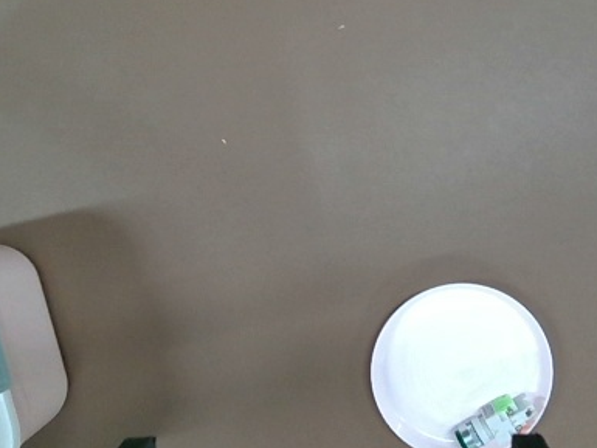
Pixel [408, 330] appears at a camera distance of 61.3 centimeters.
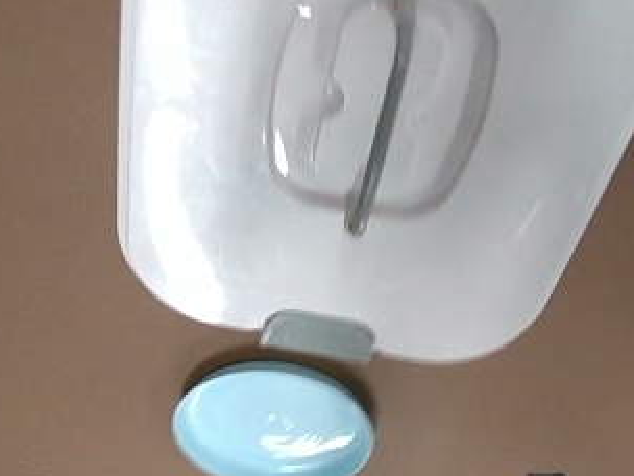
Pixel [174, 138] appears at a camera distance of 39.3 centimeters.
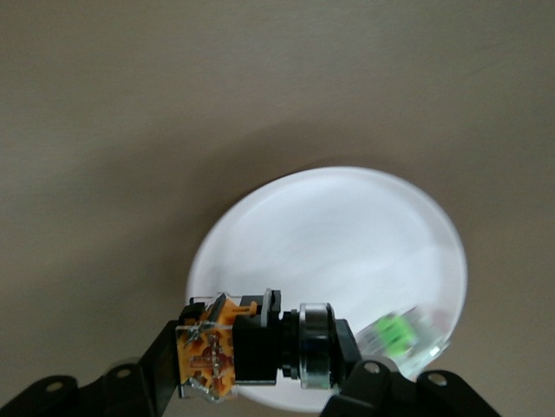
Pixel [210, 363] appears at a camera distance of 13.6 centimeters.
